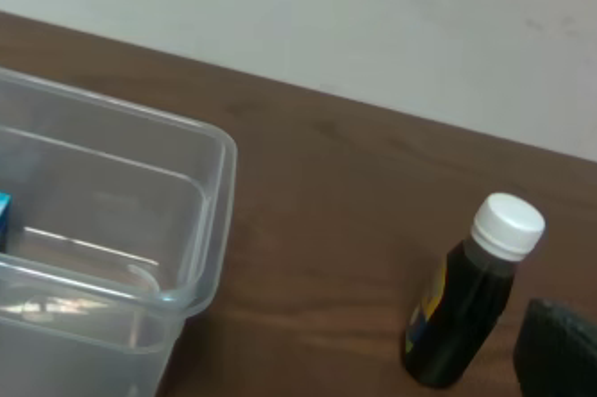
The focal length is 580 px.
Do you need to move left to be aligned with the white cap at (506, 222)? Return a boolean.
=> False
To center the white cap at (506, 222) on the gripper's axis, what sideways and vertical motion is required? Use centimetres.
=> Right by 13.2cm and down by 8.5cm
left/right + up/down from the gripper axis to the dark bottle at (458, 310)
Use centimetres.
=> Right by 11.6cm and down by 13.5cm
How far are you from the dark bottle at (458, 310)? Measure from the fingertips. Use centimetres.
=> Approx. 23.9cm
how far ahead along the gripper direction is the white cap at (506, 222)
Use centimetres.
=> Approx. 16.3cm
